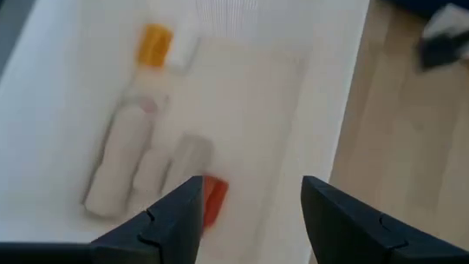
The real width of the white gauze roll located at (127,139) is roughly 0.049 metres.
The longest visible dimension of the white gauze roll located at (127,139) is 0.168 metres.
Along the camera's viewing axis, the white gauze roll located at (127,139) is 0.410 metres out.
